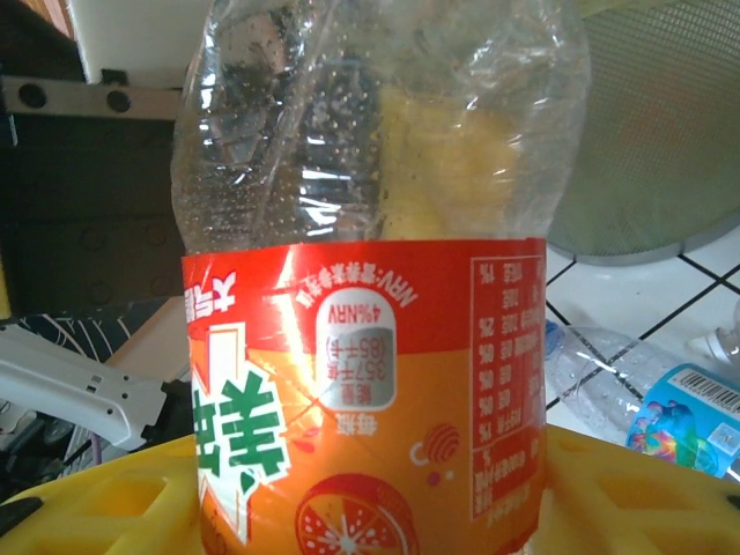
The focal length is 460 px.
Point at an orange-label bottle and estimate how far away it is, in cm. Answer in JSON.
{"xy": [368, 405], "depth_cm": 5.2}
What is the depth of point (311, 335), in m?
0.052
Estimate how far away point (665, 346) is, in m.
0.331
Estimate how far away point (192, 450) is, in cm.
7.9
